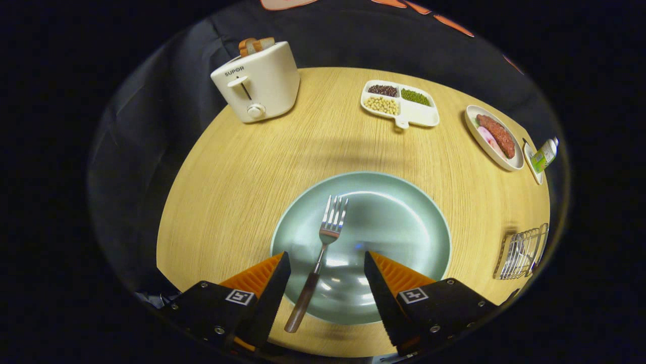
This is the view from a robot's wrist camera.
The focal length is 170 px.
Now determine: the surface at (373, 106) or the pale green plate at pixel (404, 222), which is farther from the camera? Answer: The surface at (373, 106).
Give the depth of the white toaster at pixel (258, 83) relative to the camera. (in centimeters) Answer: Around 20.1 centimeters.
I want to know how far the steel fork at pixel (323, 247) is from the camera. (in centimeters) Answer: It's roughly 18.9 centimeters from the lens.
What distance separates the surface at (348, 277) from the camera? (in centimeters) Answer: Around 17.3 centimeters.
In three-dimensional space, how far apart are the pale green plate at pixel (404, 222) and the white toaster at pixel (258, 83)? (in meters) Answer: Looks like 0.322 meters.
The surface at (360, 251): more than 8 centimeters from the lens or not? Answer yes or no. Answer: yes
